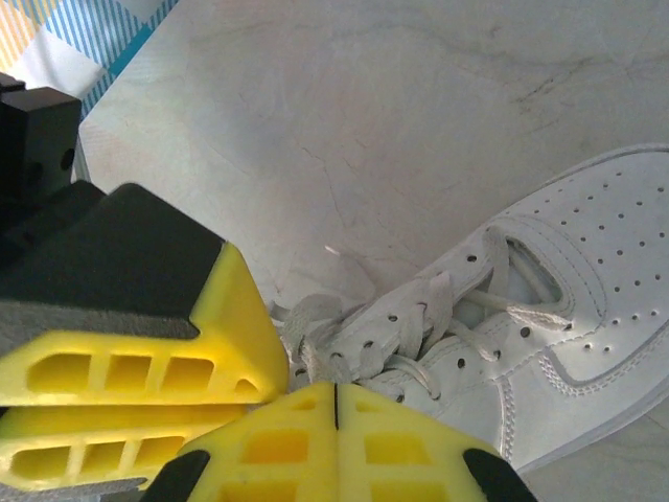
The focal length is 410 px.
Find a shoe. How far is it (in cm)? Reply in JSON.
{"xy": [528, 340], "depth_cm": 14.6}
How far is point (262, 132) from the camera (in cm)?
35.5
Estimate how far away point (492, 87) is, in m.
0.255
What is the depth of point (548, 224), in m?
0.155
